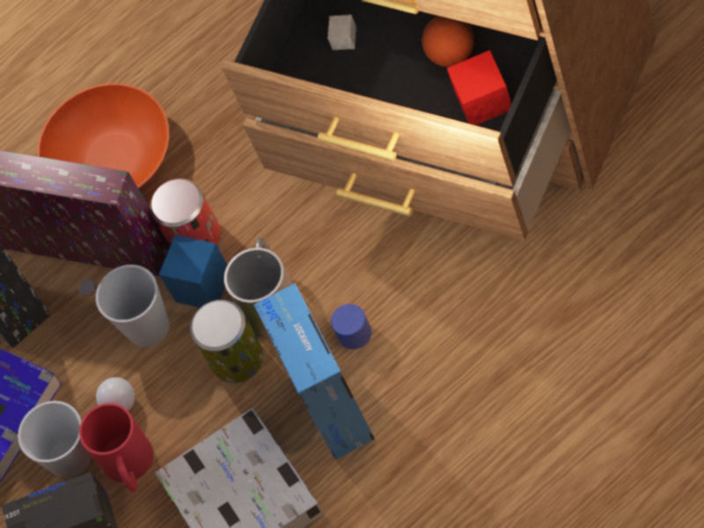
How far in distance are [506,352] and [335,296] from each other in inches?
10.00

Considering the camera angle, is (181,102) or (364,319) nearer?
(364,319)

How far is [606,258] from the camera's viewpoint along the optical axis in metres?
3.471

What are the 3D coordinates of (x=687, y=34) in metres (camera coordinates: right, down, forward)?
(0.462, -0.316, 3.602)

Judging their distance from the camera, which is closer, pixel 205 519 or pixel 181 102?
pixel 205 519

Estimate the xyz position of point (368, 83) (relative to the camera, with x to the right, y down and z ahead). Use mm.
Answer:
(21, -232, 3358)

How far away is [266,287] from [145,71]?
415 millimetres

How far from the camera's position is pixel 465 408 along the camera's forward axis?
341.4 cm

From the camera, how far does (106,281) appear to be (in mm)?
3502

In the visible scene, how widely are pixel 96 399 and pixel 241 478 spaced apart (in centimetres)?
26.4

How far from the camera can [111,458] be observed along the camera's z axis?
3399mm

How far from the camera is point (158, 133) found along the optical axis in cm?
368.6

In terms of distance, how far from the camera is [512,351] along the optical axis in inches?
135.32

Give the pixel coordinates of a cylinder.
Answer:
[351,326]

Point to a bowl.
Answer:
(108, 130)

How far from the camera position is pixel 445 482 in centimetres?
337.2

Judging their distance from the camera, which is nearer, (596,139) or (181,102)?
(596,139)

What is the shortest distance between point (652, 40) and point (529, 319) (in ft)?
1.460

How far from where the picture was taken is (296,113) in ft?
10.870
